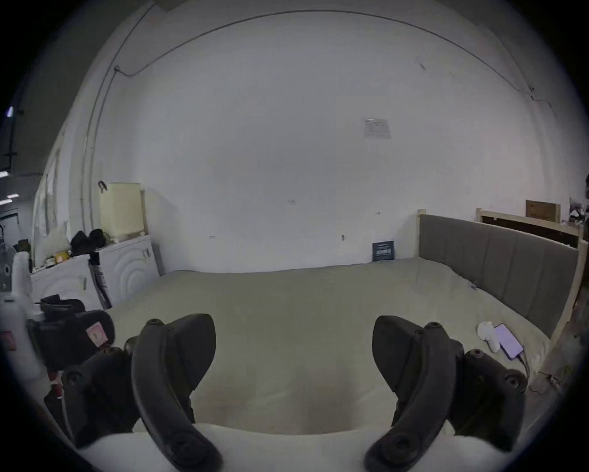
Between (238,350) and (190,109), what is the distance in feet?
5.743

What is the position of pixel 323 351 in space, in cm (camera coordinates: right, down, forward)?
(8.7, 34.6, 45.4)

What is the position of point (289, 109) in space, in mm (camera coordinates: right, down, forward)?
(-37, -928, 1086)

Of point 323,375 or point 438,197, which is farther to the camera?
point 438,197

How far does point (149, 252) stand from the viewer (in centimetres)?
117.3

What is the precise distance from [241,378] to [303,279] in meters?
0.703

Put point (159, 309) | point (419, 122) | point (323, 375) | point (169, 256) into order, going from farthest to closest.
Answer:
1. point (169, 256)
2. point (419, 122)
3. point (159, 309)
4. point (323, 375)

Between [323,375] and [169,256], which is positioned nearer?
[323,375]

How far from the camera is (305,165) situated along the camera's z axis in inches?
45.44

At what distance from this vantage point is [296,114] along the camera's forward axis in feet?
3.582

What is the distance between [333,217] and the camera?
3.944 feet

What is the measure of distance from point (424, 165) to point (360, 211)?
691mm

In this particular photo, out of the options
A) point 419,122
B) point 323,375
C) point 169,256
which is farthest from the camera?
point 169,256

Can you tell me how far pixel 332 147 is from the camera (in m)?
1.120

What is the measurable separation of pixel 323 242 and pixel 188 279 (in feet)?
3.310

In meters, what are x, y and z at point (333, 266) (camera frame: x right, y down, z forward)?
(0.268, 0.209, 1.186)

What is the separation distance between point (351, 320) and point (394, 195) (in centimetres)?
98.1

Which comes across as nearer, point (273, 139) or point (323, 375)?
point (323, 375)

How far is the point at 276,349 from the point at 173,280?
3.395 ft

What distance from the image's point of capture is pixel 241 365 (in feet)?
1.357

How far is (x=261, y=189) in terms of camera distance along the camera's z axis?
3.937 ft

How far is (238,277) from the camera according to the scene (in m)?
1.129

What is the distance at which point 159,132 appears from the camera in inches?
45.47
